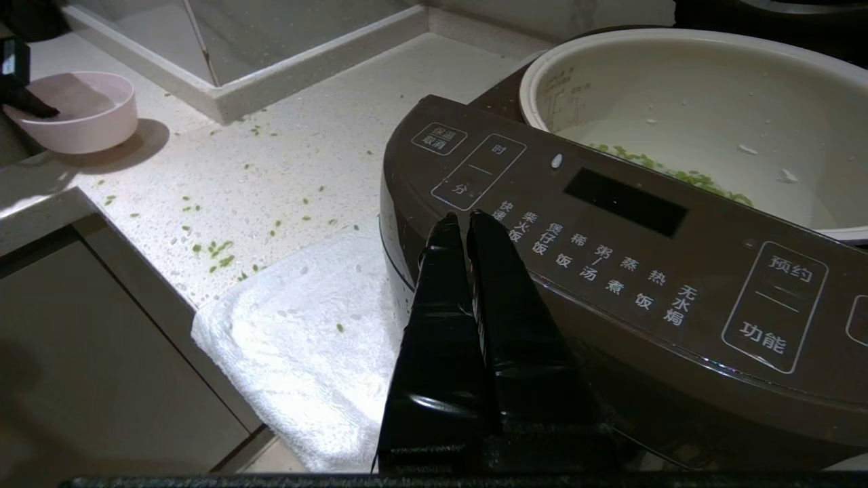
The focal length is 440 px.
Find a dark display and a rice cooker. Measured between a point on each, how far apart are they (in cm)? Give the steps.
Dark display: at (640, 207), depth ≈ 16.3 cm
Rice cooker: at (706, 295), depth ≈ 13.9 cm
Offset across the image ≈ 3.2 cm
Depth offset = 16.3 - 13.9 = 2.4 cm
Distance = sqrt(offset across the image^2 + depth offset^2) = sqrt(3.2^2 + 2.4^2) = 4.0 cm
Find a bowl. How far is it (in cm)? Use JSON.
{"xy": [91, 95], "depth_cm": 53.7}
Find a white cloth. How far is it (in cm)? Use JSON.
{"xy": [308, 371], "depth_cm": 32.9}
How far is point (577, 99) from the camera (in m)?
0.348
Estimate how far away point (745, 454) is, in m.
0.128
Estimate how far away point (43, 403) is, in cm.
61.9
